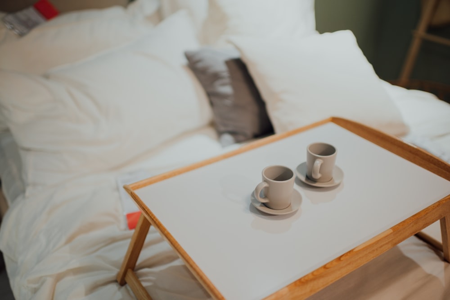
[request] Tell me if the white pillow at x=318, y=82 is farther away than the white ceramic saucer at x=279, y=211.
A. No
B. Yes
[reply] B
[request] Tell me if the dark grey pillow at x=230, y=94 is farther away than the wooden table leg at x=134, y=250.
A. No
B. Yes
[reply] B
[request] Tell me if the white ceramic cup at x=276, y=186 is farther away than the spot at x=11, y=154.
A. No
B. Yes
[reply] A
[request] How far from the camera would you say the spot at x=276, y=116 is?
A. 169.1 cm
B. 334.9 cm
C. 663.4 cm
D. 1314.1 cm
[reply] A
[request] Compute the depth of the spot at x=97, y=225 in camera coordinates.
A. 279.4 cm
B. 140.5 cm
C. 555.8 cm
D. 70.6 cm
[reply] B
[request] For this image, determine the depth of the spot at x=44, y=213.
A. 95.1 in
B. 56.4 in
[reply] B
